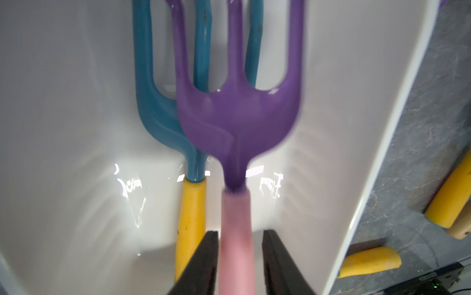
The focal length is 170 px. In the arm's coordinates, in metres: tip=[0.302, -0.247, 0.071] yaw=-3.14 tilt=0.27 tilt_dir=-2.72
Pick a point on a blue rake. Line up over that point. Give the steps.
Blue rake: pixel (152, 107)
Where the gripper would land: (237, 239)
Offset right in the image ≈ -0.042 m
Offset up in the image ≈ 0.066 m
Image right, in the arm's axes = (cos(yaw), sin(yaw)) = (cos(-3.14), sin(-3.14)) = (-1.000, -0.002)
Image up, in the arm's axes = (-sin(yaw), cos(yaw)) = (0.002, -1.000)
Move = offset right · image right + offset up · image up = -0.042 · (-1.000, -0.002) + 0.066 · (0.002, -1.000) = (0.042, -0.066) m
Target = tip + move = (0.302, -0.247) + (0.042, -0.066) = (0.344, -0.313) m
Distance to move = √(0.042² + (-0.066)²) = 0.078 m
Lined up already (within 0.02 m)? 0.078 ≥ 0.02, so no
